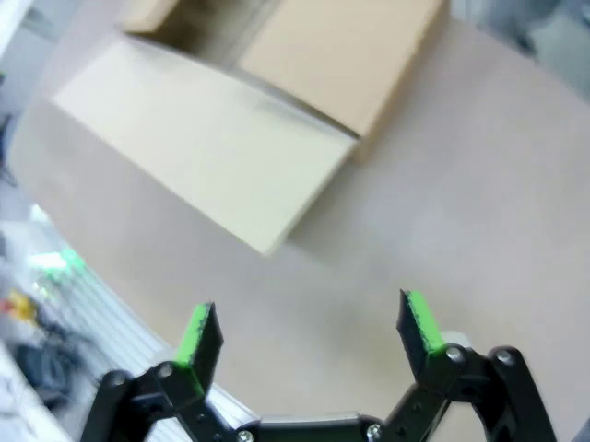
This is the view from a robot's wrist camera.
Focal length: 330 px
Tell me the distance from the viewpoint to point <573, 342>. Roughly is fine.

29 centimetres

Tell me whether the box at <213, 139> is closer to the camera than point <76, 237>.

Yes

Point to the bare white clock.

Bare white clock not found

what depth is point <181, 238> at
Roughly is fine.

43 centimetres

